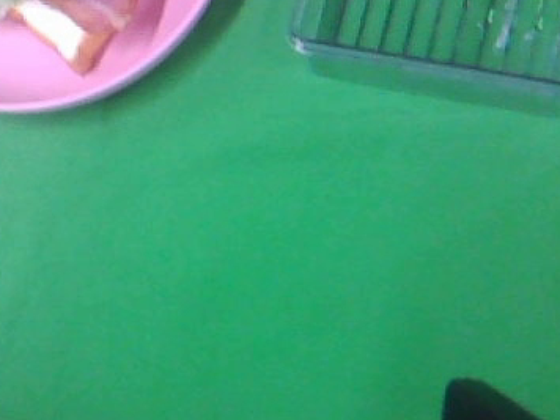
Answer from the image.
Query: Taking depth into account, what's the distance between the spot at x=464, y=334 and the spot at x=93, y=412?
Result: Approx. 6.8 inches
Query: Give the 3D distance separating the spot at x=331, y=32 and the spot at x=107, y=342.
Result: Approx. 7.2 inches
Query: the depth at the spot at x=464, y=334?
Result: Approx. 13.9 inches
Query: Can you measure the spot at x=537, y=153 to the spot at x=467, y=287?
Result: Approx. 2.6 inches
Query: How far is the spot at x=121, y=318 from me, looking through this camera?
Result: Approx. 14.4 inches
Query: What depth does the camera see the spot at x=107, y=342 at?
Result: Approx. 14.3 inches
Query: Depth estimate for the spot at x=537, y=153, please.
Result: Approx. 14.4 inches
